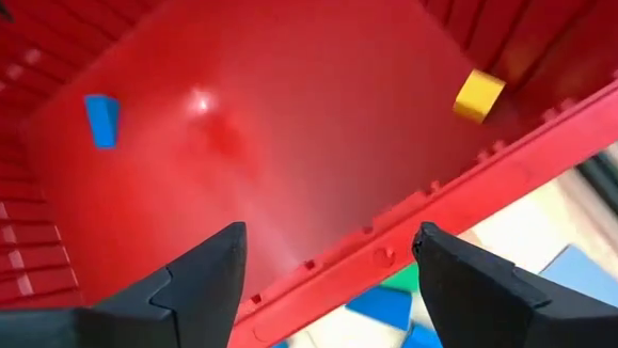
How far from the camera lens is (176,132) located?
41.5 centimetres

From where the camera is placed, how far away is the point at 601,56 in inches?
8.07

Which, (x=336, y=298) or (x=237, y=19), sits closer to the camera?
(x=336, y=298)

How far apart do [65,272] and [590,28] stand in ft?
1.83

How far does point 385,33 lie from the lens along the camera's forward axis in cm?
36.8

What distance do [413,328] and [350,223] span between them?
11.4 centimetres

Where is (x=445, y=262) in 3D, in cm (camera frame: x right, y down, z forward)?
(3.2, 2.1, 8.3)

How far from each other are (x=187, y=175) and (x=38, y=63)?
244 mm

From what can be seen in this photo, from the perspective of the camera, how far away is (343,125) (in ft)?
1.20

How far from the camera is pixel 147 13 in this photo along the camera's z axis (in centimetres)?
45.0

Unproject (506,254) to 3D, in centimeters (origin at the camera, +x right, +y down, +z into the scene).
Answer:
(18.2, 7.4, 31.9)

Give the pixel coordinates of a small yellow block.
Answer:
(478, 94)

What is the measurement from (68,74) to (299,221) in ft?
1.23

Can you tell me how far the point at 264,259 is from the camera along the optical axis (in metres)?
0.36

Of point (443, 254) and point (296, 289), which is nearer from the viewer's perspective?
point (443, 254)

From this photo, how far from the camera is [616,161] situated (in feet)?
0.99

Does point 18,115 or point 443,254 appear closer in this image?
point 443,254

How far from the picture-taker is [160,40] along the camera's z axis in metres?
0.44
